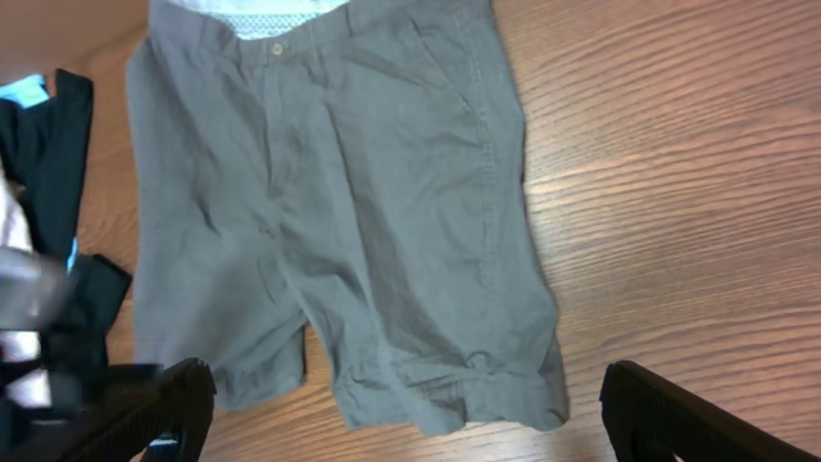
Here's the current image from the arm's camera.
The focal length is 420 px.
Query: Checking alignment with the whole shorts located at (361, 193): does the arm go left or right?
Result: left
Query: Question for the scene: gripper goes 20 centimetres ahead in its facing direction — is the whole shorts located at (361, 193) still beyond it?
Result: yes
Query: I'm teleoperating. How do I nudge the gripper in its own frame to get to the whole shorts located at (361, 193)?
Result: left by 5.5 centimetres, down by 8.9 centimetres and forward by 38.0 centimetres
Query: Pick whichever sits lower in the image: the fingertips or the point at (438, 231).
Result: the fingertips
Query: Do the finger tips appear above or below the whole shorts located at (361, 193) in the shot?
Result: below
